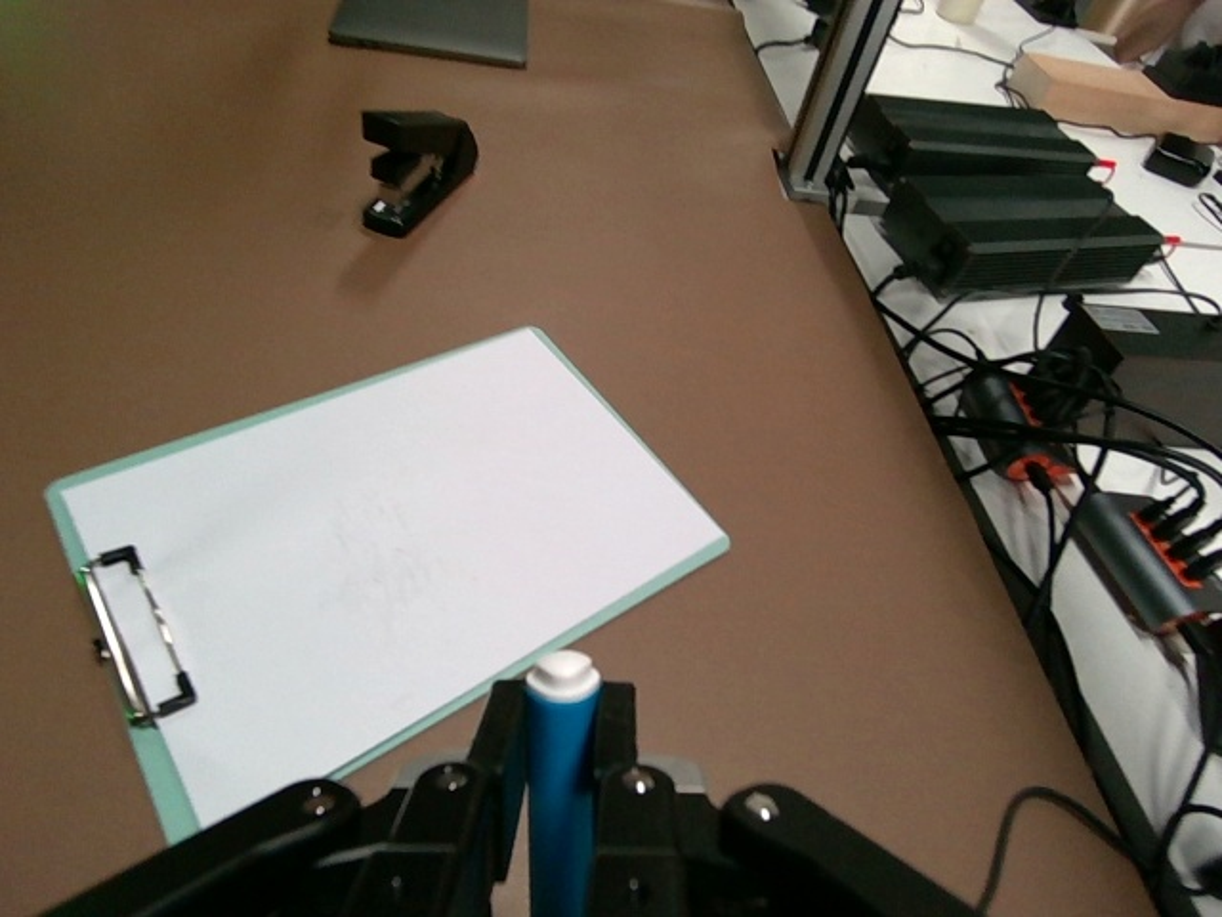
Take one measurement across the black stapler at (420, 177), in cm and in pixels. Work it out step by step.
Actual size ≈ 8.3 cm
Edges: (420, 111), (420, 220)
Apparent size = 220 − 111 = 109 px
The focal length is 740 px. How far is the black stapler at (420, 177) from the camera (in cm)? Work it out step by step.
Distance from the camera = focal length × actual size ÷ apparent size = 740 × 8.3 ÷ 109 = 56.3 cm
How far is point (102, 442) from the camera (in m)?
0.412
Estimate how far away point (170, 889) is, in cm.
9.3
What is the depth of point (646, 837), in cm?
10.3
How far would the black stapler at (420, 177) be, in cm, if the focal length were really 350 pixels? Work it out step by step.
Distance from the camera = focal length × actual size ÷ apparent size = 350 × 8.3 ÷ 109 = 26.7 cm
